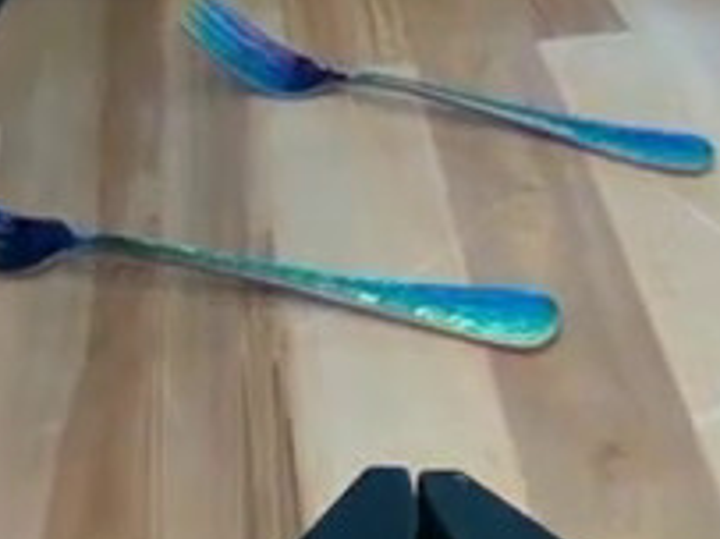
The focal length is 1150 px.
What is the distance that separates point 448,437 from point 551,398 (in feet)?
0.092

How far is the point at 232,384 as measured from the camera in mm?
294

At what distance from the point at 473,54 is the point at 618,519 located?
0.196m

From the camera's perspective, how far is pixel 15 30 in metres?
0.433

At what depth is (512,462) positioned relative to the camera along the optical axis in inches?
10.67

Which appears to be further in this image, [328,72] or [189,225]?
[328,72]

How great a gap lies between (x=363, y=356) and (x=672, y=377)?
0.077 metres

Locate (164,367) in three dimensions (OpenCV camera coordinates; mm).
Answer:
(-52, 26, 299)

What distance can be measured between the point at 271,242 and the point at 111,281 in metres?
0.047

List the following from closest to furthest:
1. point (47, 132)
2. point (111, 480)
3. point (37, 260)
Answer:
point (111, 480) < point (37, 260) < point (47, 132)

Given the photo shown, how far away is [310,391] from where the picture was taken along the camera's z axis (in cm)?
29.0

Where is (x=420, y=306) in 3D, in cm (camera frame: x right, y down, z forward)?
(1.6, 1.0, 30.9)

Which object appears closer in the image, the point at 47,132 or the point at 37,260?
the point at 37,260

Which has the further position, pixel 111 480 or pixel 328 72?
pixel 328 72

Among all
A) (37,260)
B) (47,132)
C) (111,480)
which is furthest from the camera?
(47,132)

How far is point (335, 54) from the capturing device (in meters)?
0.408

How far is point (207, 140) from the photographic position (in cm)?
37.3

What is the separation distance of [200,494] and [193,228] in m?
0.098

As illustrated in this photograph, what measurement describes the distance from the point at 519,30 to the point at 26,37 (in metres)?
0.181

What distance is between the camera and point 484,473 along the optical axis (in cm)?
26.9

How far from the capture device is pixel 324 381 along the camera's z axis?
0.293 metres

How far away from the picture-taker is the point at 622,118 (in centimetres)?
37.0

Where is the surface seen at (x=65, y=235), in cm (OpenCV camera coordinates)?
(-8.7, -1.0, 33.7)
